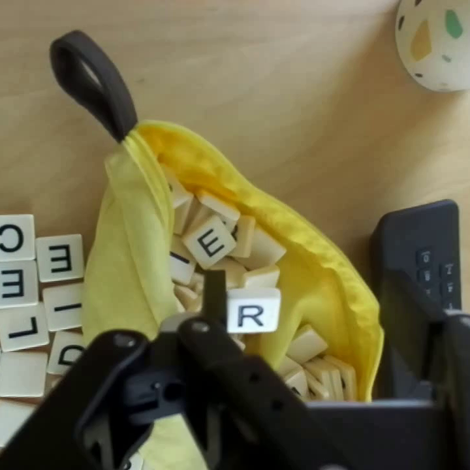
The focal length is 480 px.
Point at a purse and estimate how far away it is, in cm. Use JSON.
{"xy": [127, 260], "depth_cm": 17.0}
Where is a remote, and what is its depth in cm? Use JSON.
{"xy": [416, 224], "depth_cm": 22.8}
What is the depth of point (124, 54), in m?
0.205
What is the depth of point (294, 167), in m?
0.234
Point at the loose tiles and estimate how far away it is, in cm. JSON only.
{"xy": [18, 288], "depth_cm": 19.7}
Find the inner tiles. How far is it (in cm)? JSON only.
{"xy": [207, 243], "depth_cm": 20.5}
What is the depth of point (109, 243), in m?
0.176
